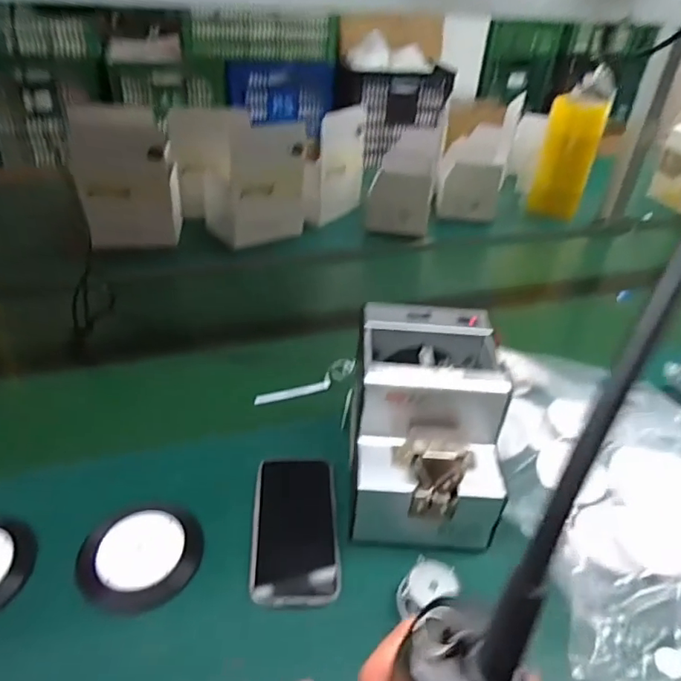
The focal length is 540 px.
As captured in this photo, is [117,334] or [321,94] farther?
[321,94]

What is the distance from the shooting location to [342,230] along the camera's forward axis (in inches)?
42.69

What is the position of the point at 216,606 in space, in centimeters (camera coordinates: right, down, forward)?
(-9.9, 21.2, 42.8)

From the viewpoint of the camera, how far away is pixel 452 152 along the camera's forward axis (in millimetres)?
1205

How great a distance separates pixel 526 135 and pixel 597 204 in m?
0.371

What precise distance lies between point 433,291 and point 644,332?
976 millimetres

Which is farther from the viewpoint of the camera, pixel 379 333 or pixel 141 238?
pixel 141 238

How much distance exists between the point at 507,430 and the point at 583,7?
0.406m

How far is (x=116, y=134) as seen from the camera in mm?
834

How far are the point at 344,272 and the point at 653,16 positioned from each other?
0.690 meters

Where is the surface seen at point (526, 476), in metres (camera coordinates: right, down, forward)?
(0.173, 0.127, 0.500)

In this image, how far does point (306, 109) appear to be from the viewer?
2.464m

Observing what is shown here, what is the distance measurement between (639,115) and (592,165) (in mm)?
126

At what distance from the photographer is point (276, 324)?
3.380 feet

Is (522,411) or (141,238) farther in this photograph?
(141,238)

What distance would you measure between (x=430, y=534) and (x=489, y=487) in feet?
0.242

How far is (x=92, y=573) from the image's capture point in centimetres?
44.1

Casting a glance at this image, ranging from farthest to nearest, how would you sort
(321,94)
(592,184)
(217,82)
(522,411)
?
(321,94), (217,82), (592,184), (522,411)

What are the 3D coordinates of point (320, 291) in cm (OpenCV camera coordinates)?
(-3.9, -9.9, 107.3)

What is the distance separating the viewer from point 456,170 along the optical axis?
41.48 inches

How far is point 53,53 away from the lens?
2114 mm

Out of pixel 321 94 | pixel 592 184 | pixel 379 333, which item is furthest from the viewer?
pixel 321 94

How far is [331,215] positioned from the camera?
1047 mm
